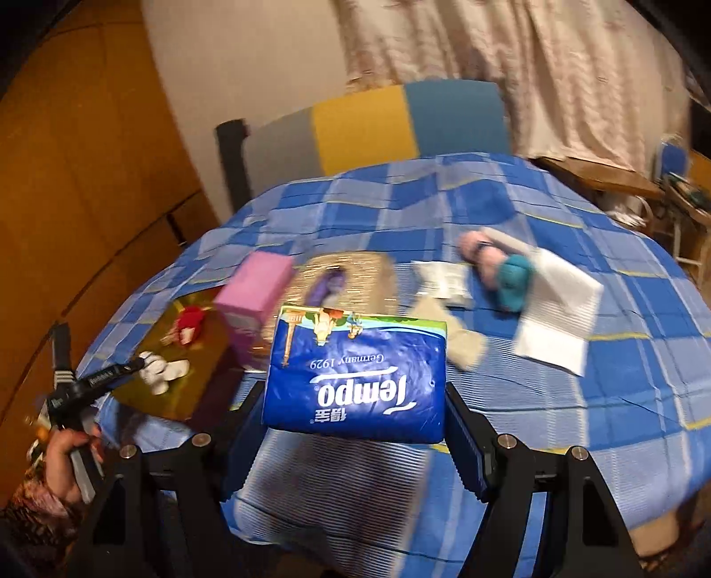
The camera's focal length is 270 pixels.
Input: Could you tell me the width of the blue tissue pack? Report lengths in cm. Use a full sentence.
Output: The real width of the blue tissue pack is roughly 6.7 centimeters.
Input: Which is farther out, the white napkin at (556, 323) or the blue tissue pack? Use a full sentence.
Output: Looking at the white napkin at (556, 323) and the blue tissue pack, the one further back is the white napkin.
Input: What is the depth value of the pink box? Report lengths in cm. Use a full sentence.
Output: From the viewpoint of this photo, the pink box is 28.0 centimeters away.
